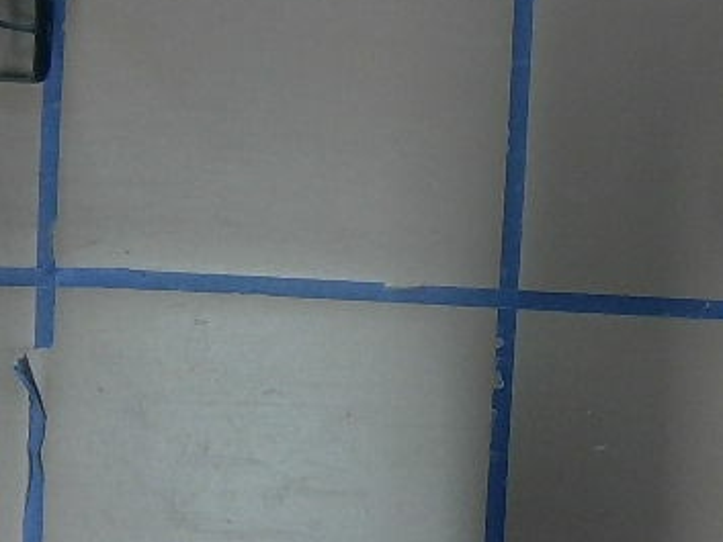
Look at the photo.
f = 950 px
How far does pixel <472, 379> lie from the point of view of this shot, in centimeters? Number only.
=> 48.8
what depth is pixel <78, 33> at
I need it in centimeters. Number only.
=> 49.2
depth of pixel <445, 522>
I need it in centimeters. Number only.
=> 49.4
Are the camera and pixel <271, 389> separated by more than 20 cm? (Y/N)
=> Y
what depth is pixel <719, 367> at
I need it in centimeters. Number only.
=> 47.9
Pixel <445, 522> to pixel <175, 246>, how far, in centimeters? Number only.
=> 20.0
